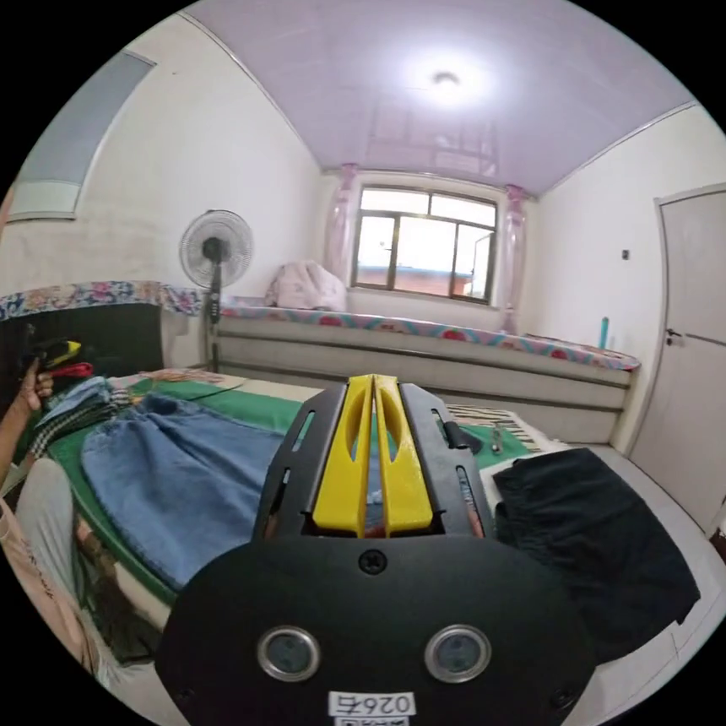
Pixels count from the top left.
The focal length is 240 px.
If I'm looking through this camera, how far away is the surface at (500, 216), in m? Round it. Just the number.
3.18
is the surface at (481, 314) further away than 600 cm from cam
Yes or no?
no
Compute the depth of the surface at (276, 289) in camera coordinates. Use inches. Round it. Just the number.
106
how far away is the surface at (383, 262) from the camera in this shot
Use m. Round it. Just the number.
3.73
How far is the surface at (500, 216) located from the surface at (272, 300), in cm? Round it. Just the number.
377
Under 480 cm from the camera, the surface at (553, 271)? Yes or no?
yes
